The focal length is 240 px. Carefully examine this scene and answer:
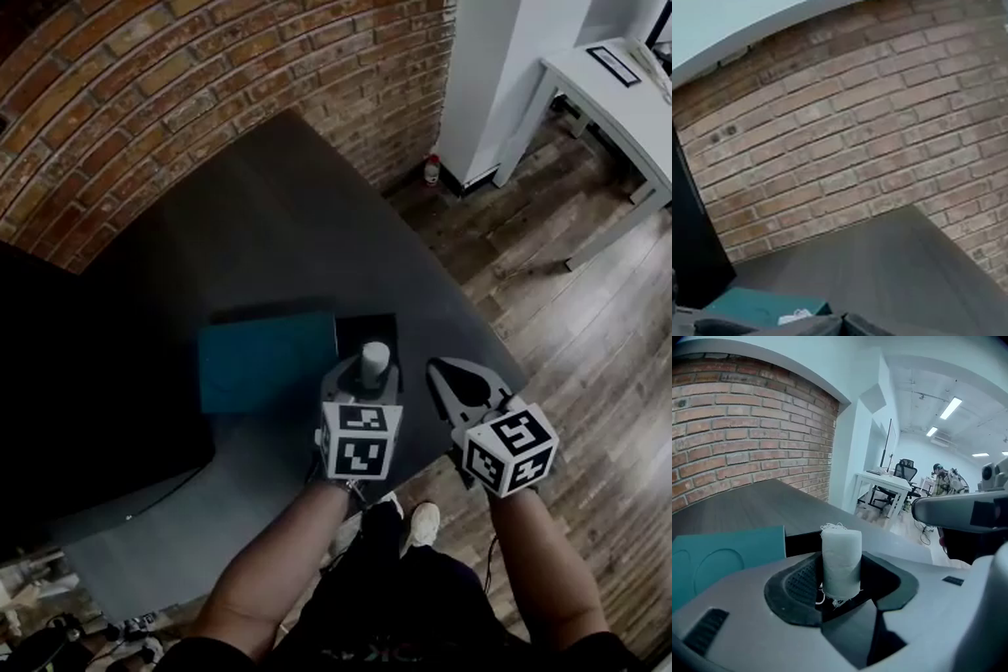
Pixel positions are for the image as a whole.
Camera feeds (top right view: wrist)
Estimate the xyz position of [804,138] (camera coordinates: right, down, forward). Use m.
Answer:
(-0.116, -0.097, 0.760)

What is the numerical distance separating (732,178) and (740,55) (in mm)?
427

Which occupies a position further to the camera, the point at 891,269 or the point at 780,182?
the point at 780,182

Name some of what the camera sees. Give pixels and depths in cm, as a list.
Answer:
- teal box [760, 310]: 28.0 cm

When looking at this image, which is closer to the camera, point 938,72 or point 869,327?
point 869,327

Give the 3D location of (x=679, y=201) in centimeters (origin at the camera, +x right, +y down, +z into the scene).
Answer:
(-37.8, 6.9, 49.3)

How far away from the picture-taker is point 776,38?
74.9 cm

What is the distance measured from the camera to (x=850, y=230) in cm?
70.7

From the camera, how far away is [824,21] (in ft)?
2.411

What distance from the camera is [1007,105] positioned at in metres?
0.702

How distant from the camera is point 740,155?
780mm

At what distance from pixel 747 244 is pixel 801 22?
789mm

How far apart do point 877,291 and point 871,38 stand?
0.733 m

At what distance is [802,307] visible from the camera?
0.853ft

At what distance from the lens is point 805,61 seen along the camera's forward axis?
74.8 cm

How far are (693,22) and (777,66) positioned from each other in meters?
0.306

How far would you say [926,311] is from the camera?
0.258 metres

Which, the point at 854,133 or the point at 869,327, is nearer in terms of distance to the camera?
the point at 869,327
